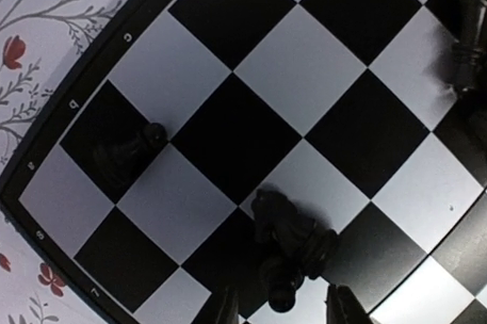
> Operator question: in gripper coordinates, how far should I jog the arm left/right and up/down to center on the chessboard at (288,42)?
Move the gripper 0.2 cm right and 5.9 cm up.
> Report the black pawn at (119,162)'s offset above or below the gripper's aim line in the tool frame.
In the gripper frame, the vertical correction needed to align with the black pawn at (119,162) is 2.4 cm up.
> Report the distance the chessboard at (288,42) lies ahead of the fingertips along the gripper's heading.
Around 5.4 cm forward.
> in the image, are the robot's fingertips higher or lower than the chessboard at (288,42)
The robot's fingertips are lower in the image.
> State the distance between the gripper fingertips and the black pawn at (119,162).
6.9 cm.
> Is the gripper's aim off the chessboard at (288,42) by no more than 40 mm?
Nope.
